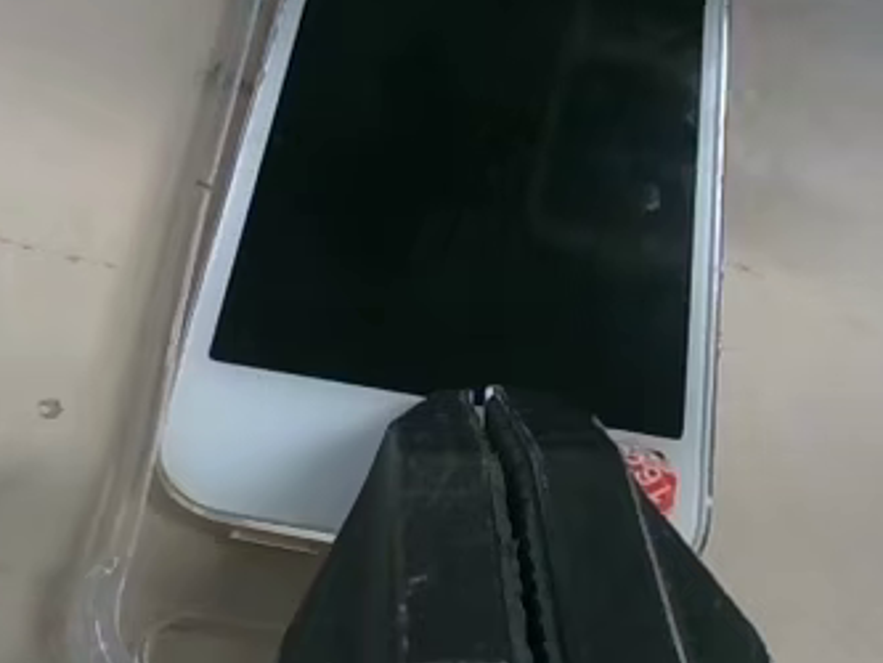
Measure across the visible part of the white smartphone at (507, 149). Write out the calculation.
Real span ≈ 5.7 cm
Opposite edges: (243, 138), (719, 159)
Span in the image = √((719 − 243)² + (159 − 138)²) = 476 px
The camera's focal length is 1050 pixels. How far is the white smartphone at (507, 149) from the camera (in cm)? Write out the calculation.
Depth = focal length × real span ÷ span in the image = 1050 × 5.7 ÷ 476 = 12.6 cm
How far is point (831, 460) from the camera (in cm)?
12.2
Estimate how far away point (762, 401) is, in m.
0.124
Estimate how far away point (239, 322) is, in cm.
11.1
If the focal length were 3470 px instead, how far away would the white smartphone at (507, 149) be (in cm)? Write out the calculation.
Depth = focal length × real span ÷ span in the image = 3470 × 5.7 ÷ 476 = 41.6 cm
